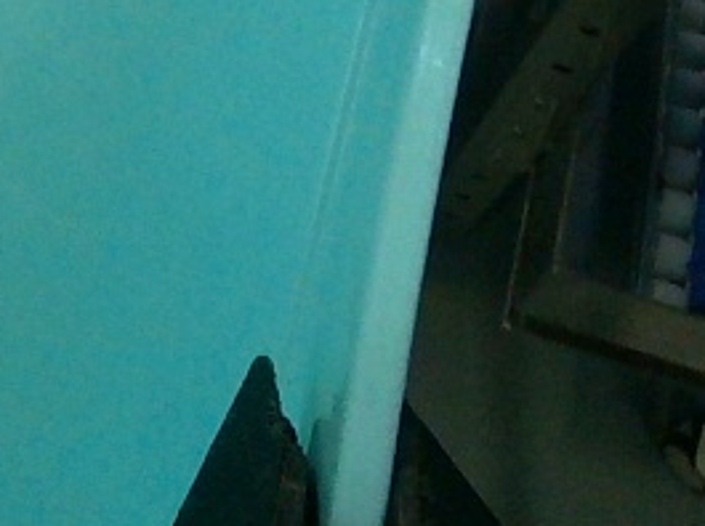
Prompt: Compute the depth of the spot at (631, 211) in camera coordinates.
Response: around 75.6 cm

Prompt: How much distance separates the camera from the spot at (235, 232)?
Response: around 17.7 cm

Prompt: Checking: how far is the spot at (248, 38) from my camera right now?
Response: around 18.3 cm

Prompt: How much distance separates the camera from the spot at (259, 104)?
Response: around 18.1 cm

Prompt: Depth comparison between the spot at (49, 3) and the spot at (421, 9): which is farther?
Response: the spot at (49, 3)

